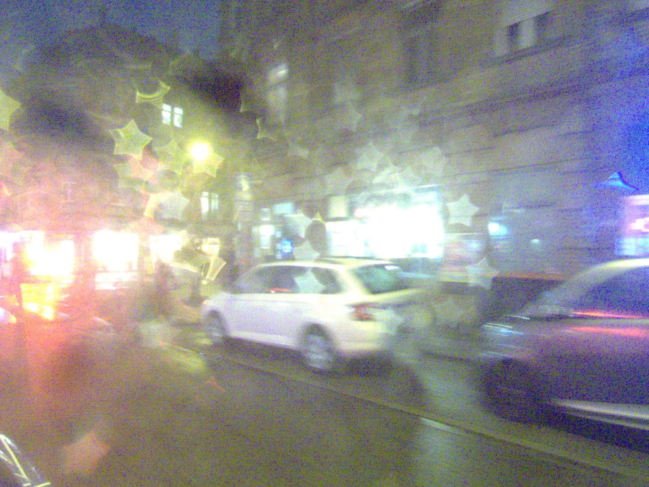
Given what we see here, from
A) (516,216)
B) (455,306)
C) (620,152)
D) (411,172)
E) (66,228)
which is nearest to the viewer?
(620,152)

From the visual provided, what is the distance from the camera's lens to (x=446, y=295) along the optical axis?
29.0 ft

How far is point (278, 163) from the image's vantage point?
13.0 m

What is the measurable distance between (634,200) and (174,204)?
2965cm

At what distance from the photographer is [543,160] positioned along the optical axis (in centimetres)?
786

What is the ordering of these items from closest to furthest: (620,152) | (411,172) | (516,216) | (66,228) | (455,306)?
(620,152) → (516,216) → (455,306) → (411,172) → (66,228)

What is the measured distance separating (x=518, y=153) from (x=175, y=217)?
1269 inches

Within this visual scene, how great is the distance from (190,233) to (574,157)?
3355cm

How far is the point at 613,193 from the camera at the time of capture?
6.94m

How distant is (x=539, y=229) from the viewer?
25.7ft

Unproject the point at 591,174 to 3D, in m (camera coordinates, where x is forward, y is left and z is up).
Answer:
(7.18, -4.74, 1.18)

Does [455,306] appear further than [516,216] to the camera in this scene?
Yes

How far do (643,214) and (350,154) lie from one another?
6.61m

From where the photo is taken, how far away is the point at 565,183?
24.7 feet

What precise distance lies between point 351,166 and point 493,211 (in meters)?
4.11

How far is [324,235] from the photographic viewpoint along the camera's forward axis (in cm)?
1175

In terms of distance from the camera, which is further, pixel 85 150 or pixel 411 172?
pixel 85 150

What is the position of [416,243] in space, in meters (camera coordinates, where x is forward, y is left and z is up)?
(15.23, -3.41, -0.02)

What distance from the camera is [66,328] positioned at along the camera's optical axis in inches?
345

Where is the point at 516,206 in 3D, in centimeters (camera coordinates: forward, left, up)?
(819, -385, 72)

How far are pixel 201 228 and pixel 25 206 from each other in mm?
14582

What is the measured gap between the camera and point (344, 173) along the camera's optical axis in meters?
11.3

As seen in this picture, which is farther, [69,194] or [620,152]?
[69,194]
